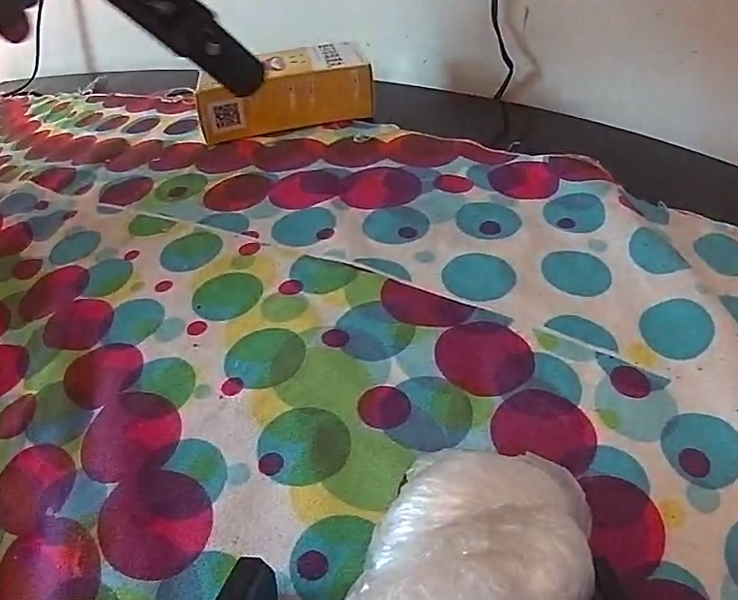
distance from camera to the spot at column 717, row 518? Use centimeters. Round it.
12 centimeters
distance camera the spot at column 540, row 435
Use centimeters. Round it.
14 centimeters
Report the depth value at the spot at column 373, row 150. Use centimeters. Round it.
26 centimeters
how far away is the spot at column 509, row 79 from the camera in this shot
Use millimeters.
306 millimeters
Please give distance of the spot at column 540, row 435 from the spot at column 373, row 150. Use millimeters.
164 millimeters
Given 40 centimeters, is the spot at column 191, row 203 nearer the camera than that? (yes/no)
Yes
